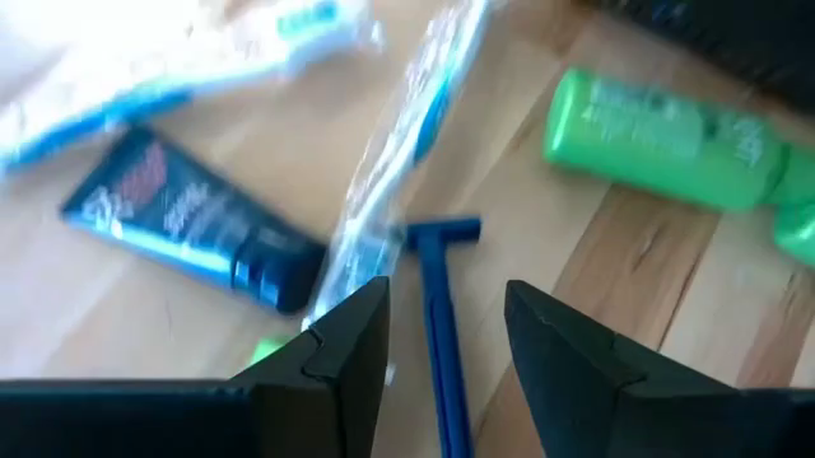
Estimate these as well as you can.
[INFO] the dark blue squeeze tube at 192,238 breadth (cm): 3
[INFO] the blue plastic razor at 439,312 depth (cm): 14
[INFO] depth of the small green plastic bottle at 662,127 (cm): 15
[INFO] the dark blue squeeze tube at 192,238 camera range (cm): 14
